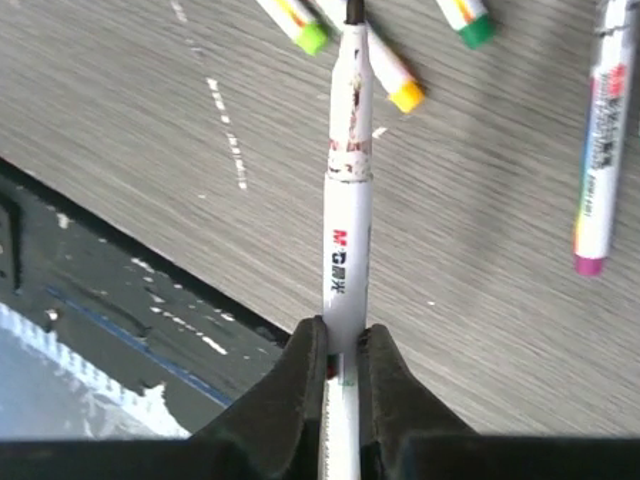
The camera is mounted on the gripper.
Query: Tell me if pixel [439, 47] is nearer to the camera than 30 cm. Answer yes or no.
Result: yes
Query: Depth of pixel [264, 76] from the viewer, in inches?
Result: 9.5 in
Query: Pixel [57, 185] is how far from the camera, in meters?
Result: 0.340 m
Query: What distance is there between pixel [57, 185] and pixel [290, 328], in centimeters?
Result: 15.2 cm
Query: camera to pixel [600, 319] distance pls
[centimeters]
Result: 21.2 cm
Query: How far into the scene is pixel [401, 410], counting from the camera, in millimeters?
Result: 87 mm
